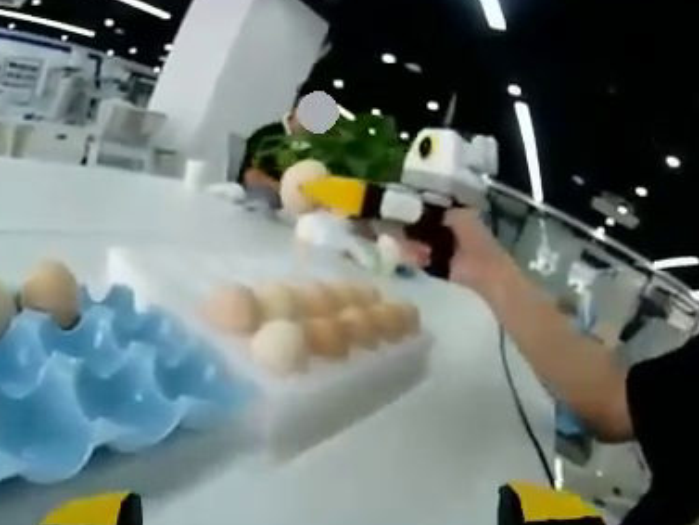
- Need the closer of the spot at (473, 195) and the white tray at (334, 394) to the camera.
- the white tray at (334, 394)
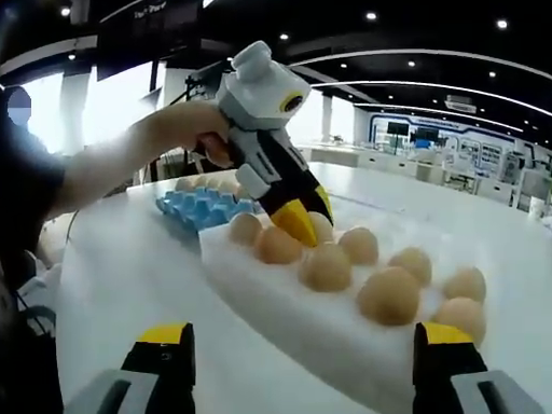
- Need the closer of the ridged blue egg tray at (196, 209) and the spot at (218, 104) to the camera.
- the spot at (218, 104)
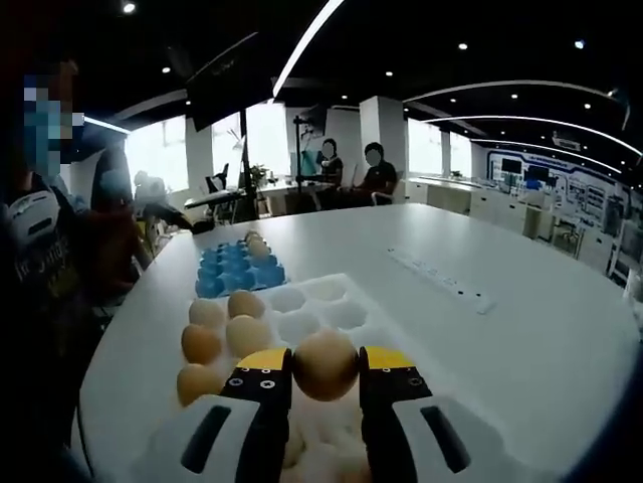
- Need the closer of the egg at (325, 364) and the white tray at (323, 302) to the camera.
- the egg
